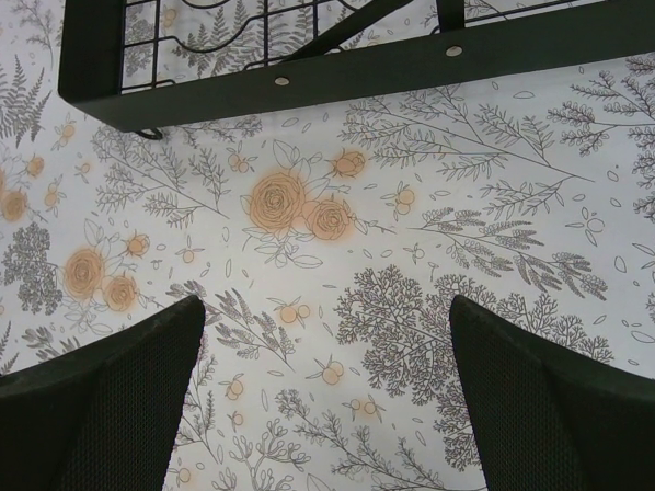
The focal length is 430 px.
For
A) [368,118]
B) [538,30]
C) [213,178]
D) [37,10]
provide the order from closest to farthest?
[538,30] < [368,118] < [213,178] < [37,10]

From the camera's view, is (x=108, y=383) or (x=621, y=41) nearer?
(x=108, y=383)

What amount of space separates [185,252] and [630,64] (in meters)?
0.304

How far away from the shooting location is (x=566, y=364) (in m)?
0.085

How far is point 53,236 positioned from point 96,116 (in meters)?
0.126

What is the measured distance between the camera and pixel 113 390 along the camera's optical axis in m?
0.087

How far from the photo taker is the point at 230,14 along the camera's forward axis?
336mm

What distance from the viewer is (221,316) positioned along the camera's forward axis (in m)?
0.295

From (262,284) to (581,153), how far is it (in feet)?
0.686

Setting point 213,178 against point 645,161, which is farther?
point 213,178

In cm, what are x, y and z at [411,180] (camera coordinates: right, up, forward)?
(5.3, 4.1, 27.1)

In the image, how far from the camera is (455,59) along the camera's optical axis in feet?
0.744

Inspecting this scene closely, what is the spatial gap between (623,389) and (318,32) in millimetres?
303

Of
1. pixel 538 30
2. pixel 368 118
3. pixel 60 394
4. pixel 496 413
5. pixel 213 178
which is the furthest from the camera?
pixel 213 178

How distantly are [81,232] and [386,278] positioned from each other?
0.250 m

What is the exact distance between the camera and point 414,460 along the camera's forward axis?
9.54 inches

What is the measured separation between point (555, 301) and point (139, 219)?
291 millimetres

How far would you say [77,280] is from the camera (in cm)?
33.9

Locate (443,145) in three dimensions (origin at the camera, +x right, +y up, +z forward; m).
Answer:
(0.072, 0.062, 0.268)

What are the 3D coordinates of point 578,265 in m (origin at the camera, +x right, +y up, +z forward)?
(0.138, -0.011, 0.234)

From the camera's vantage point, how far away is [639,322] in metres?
0.221

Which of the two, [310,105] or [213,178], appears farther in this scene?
[213,178]

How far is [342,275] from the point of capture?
0.274m
